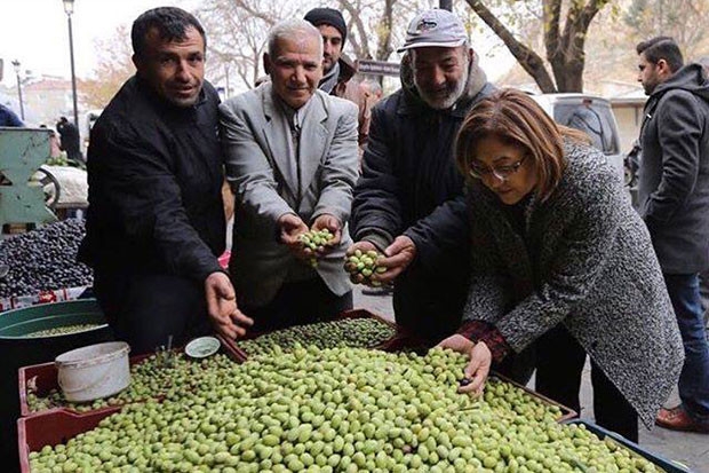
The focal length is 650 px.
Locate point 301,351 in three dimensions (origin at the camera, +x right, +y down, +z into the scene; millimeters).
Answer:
(-161, 346, 1964)

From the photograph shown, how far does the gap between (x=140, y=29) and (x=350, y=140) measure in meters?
0.94

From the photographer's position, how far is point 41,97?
70.4m

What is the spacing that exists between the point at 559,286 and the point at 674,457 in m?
1.86

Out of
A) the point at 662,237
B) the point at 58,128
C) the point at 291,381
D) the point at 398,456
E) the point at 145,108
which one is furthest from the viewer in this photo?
the point at 58,128

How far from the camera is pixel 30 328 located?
10.3ft

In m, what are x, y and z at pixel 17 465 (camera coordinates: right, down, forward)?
(-1.45, 0.98, 2.79)

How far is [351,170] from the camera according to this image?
2.73 m

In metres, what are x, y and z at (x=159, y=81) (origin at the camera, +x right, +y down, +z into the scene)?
(-0.72, -0.57, 2.39)

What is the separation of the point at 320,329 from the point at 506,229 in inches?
36.6

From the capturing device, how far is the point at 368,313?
9.30ft

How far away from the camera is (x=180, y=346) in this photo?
2.56 m

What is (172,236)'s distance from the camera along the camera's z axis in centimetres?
226

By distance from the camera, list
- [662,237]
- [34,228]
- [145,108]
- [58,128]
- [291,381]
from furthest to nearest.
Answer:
[58,128]
[34,228]
[662,237]
[145,108]
[291,381]

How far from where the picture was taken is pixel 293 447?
1494 millimetres

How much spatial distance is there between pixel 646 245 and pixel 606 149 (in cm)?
761

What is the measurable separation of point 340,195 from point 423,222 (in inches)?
18.0

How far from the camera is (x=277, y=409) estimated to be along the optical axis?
1.61 metres

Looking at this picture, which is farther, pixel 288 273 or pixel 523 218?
pixel 288 273

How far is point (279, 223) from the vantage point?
2.47 metres

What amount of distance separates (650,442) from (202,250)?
2.61m

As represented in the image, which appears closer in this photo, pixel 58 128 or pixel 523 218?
pixel 523 218

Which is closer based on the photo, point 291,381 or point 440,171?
point 291,381
